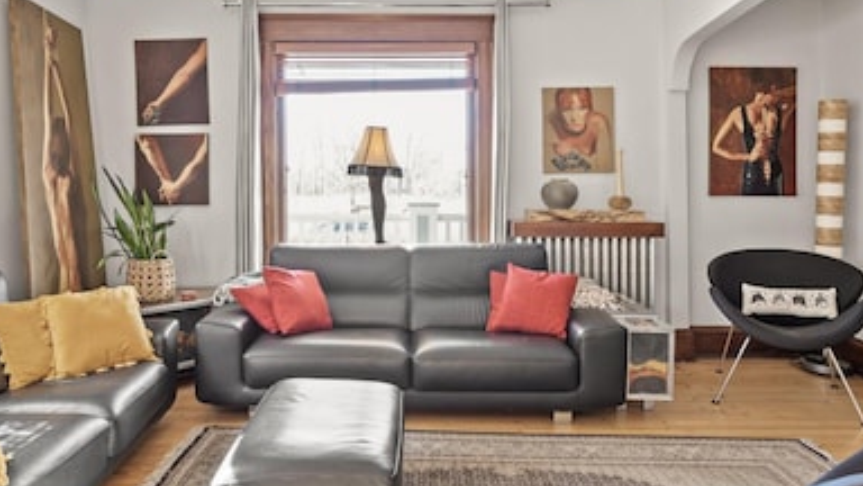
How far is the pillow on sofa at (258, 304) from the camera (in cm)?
432.8
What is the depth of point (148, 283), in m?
4.836
